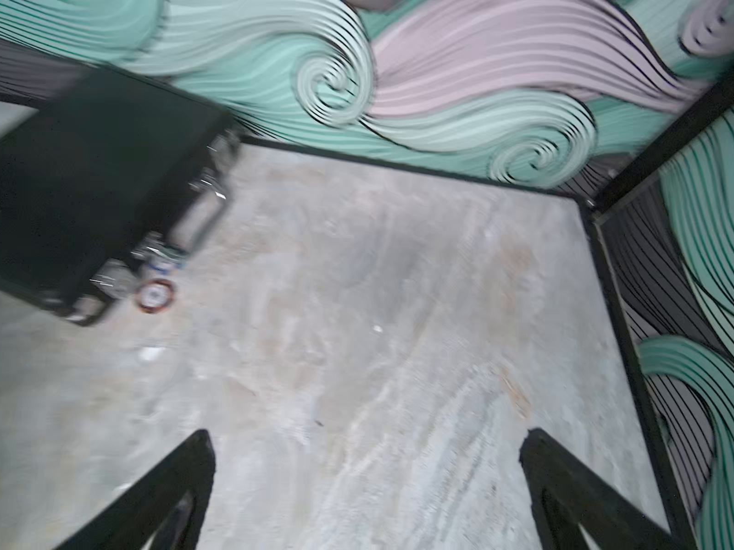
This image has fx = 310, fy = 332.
- Let me know the depth of the spot at pixel 286,452. Round it.
- ~30 cm.
- From the camera, how far is the spot at pixel 519,278? Round it.
- ~46 cm.
- Is the black hard briefcase located at 57,191 nearer the camera than the spot at pixel 438,152 is?
- Yes.
- Are the camera and the spot at pixel 591,420 separated by more than 20 cm?
- Yes.
- What is the distance between the camera and the spot at pixel 192,458? Round it.
- ~9 cm.
